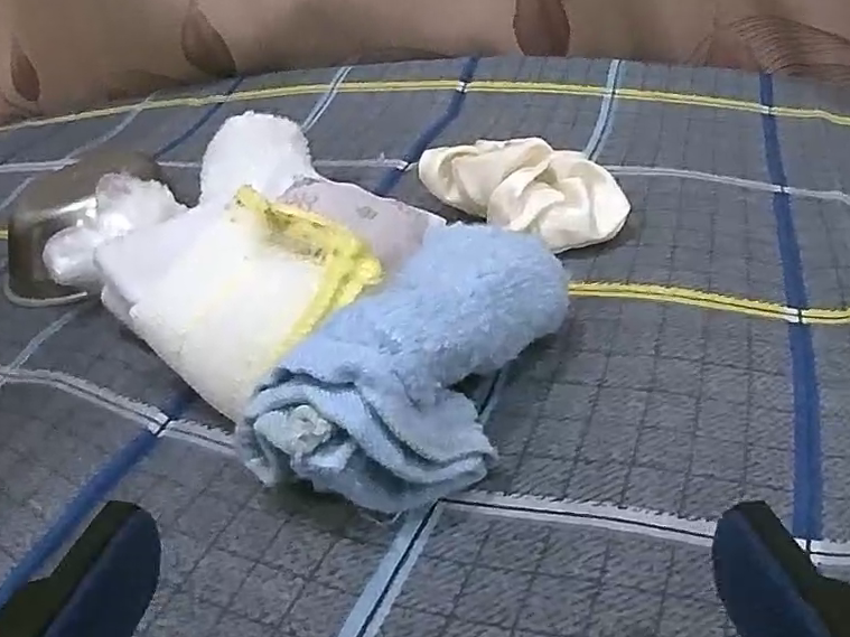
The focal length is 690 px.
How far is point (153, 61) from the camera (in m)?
0.57
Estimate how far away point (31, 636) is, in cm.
6.7
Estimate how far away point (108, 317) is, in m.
0.29
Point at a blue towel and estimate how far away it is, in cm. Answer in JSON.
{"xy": [362, 412], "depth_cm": 16.2}
